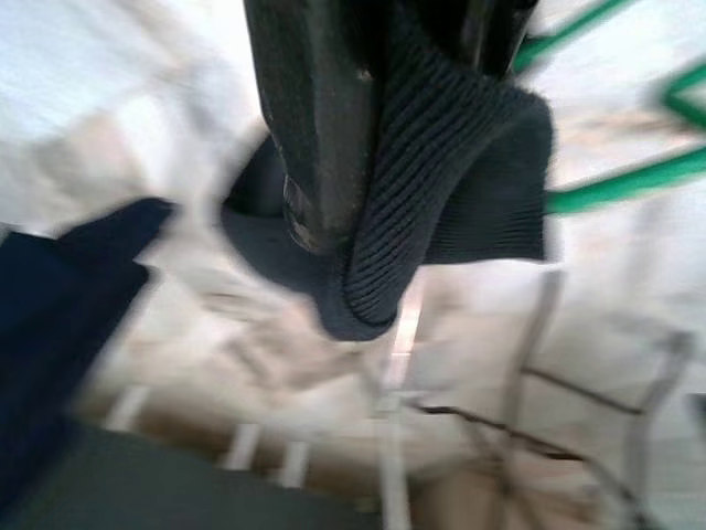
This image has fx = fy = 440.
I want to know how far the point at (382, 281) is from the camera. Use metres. The point at (382, 281) sits about 0.080m away.
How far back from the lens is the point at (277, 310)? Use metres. It's 1.104m away.
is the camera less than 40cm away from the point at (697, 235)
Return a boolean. false
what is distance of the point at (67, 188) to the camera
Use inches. It's about 37.2in away.
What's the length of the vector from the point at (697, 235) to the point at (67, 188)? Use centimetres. Close to 131.8cm.
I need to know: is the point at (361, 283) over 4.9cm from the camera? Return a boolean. true
